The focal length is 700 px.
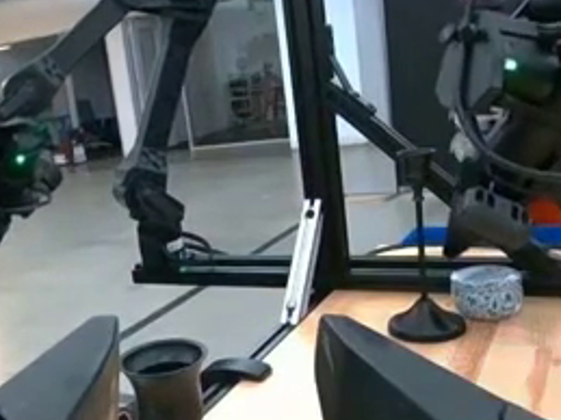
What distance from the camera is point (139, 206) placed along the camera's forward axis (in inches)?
35.68

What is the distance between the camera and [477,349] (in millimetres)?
642

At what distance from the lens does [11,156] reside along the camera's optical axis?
0.63 metres

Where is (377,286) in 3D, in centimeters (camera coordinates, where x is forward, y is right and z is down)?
(81.9, 10.4, 8.6)

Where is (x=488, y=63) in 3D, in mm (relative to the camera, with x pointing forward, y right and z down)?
(575, 153, -111)

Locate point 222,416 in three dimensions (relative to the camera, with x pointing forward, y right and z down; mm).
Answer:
(554, -47, 163)

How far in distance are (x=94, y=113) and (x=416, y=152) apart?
14.738ft

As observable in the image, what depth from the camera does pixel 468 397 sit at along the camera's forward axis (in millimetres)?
81

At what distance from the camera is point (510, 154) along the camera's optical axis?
2.092 feet

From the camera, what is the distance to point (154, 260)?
0.93m

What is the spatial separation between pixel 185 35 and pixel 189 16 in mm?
25

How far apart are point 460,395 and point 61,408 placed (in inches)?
1.69

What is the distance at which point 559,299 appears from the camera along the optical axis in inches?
28.90

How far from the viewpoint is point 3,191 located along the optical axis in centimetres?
62.8

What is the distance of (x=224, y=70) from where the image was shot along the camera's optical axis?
5042mm
